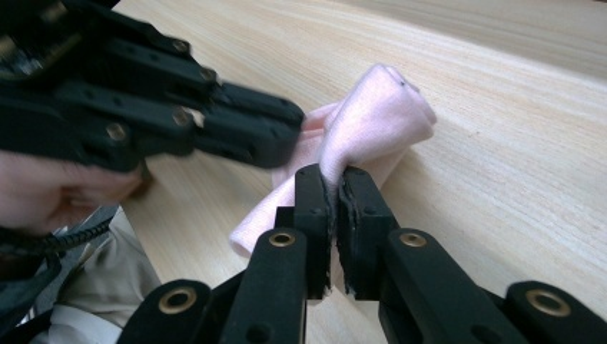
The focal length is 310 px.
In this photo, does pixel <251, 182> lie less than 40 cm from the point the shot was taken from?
yes

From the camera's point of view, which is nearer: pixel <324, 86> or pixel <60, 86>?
pixel <60, 86>

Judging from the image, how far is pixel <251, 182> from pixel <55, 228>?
12.1 cm

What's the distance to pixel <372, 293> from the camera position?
7.2 cm

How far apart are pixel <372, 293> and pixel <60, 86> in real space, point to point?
13.1 cm

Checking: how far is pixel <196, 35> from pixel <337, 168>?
25.0 cm

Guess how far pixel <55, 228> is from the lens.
18.3 cm

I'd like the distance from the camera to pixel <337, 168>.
8.9 cm

